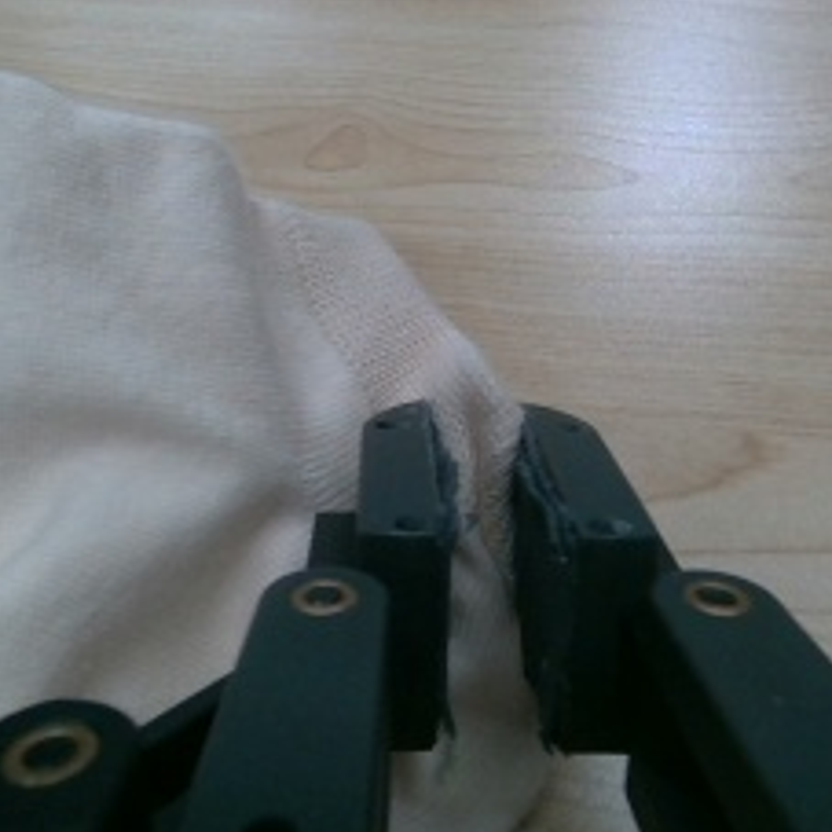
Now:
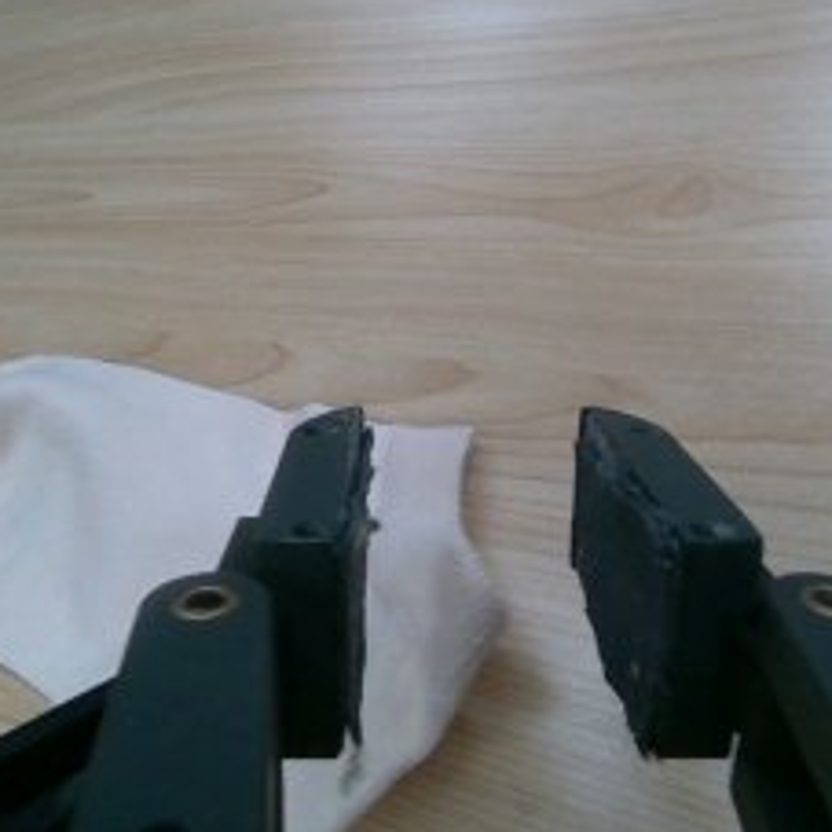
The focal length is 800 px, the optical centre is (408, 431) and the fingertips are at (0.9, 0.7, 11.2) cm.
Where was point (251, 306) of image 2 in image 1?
out of view
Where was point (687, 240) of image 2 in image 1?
[335, 197]
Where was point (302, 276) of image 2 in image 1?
out of view
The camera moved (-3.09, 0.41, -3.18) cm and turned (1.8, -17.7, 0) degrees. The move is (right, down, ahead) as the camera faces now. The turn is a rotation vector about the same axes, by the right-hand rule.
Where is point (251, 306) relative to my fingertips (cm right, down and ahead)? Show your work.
In image 1: out of view, so can't triangulate
Depth ≈ 21.8 cm
Right of the camera = (x - centre x) * depth / focal length = (251 - 408) * 21.8 / 800 = -4.3 cm
Down from the camera = (y - centre y) * depth / focal length = (306 - 431) * 21.8 / 800 = -3.4 cm
From the fingertips = (right, down, depth) - fingertips = (-4.3, -3.4, 21.8) - (0.9, 0.7, 11.2) = (-5.2, -4.1, 10.6) cm
Between the fingers? no
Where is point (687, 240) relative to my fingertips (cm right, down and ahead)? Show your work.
In image 1: (335, 197)
Lens distortion: small
Corrected for the turn = (335, 197) rotated by (-1.8, 17.7, 0) degrees = (585, 220)
Disparity in x = 585 - 687 = -102 px
Pixels from centre = 585 - 408 = 177 px
Depth = (focal length * move right - pixels from centre * move ahead) / disparity = (800 * (-3.09) - 177 * (-3.18)) / (-102) = (-2472 - (-562.86)) / (-102) = -1909.14 / (-102) = 18.7 cm
Right of the camera = (x - centre x) * depth / focal length = (687 - 408) * 18.7 / 800 = 6.5 cm
Down from the camera = (y - centre y) * depth / focal length = (240 - 431) * 18.7 / 800 = -4.5 cm
From the fingertips = (right, down, depth) - fingertips = (6.5, -4.5, 18.7) - (0.9, 0.7, 11.2) = (5.6, -5.2, 7.5) cm
Between the fingers? no
